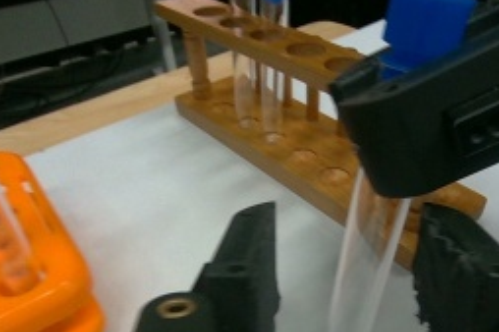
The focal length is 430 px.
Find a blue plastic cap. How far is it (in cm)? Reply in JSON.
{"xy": [429, 12], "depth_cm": 8.3}
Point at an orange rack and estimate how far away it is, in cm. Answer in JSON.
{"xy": [34, 327], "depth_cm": 15.9}
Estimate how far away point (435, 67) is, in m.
0.081
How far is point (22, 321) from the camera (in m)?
0.155
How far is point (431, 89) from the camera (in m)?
0.080
